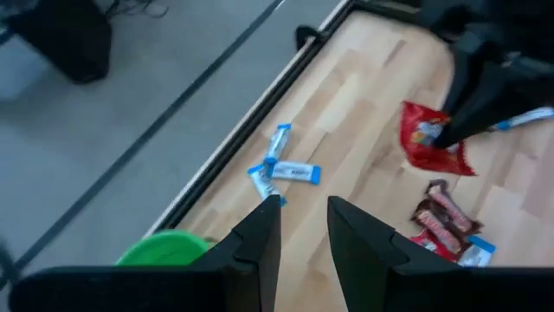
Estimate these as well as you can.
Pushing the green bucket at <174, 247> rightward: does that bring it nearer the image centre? yes
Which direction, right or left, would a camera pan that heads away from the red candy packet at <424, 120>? left
